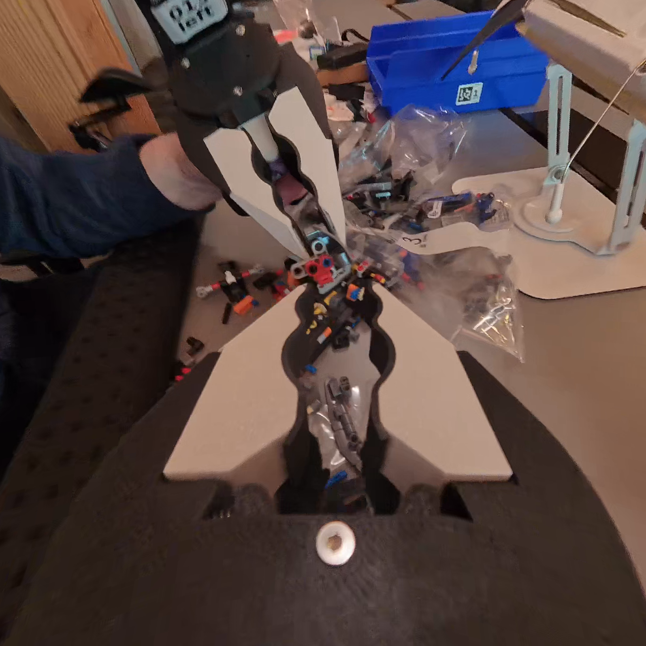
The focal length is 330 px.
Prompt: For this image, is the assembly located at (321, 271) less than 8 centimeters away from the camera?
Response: No

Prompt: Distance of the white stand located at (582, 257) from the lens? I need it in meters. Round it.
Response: It's roughly 0.32 meters from the lens.

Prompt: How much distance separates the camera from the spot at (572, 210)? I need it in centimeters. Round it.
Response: Maybe 36 centimeters.

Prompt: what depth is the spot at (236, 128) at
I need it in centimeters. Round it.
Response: 21 centimeters from the camera.

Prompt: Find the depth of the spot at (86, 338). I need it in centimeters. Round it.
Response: The spot at (86, 338) sits about 30 centimeters away.

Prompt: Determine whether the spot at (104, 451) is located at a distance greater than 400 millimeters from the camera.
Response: No

